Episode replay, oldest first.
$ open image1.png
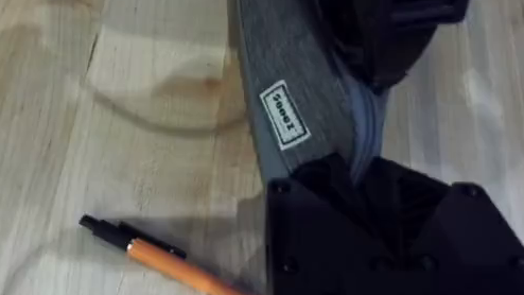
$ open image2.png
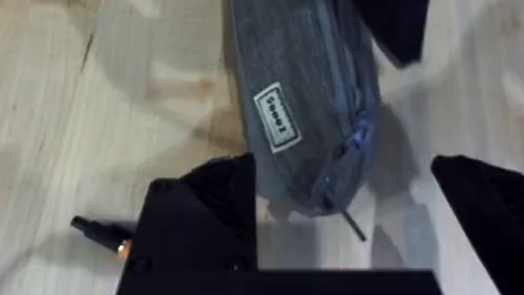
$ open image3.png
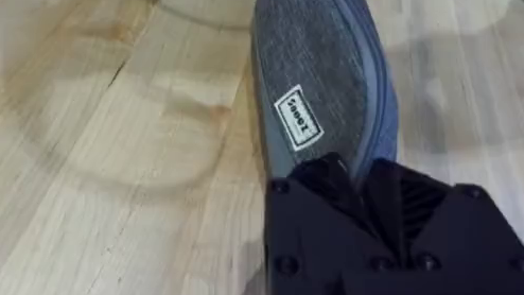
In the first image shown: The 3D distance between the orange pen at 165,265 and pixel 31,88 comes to 0.145 meters.
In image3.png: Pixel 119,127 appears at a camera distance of 0.258 meters.
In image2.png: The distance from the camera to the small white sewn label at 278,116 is 0.218 meters.
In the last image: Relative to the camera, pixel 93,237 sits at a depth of 0.214 meters.
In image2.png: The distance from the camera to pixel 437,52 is 0.308 meters.
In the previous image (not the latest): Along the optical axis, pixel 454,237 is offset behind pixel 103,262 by 0.039 meters.
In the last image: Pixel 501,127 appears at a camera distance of 0.303 meters.
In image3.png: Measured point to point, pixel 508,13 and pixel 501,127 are 0.173 meters apart.
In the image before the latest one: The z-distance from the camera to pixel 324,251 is 0.248 meters.
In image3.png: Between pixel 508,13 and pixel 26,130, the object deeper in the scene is pixel 508,13.
